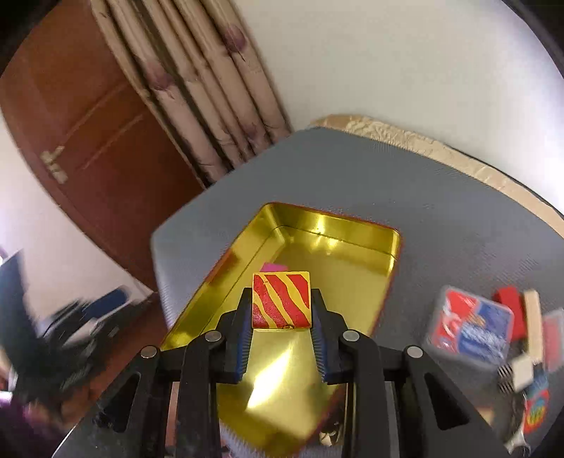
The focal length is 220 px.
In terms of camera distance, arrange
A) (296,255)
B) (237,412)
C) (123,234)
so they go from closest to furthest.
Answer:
(237,412) < (296,255) < (123,234)

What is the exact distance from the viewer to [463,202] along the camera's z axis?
233 millimetres

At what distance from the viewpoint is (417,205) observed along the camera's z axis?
0.865ft

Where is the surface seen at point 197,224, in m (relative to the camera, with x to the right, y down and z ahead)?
(-0.165, -0.028, 0.414)

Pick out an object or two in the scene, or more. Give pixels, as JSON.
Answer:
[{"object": "beige bar", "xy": [533, 323]}, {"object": "red block", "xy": [509, 304]}]

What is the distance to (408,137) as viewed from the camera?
0.37 meters

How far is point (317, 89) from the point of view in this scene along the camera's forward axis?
543 mm

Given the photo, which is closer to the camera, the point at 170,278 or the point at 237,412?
the point at 237,412

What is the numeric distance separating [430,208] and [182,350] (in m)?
0.32

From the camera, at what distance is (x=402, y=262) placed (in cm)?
22.4

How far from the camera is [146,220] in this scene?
0.85 metres

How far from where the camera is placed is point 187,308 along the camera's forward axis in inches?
8.69

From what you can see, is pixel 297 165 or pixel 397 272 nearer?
pixel 397 272

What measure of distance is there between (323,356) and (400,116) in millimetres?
532

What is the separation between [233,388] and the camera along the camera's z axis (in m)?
0.20

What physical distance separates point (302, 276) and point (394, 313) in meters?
0.15

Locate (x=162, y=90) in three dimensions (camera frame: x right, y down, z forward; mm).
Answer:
(-389, -493, 518)

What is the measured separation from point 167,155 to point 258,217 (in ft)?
2.32
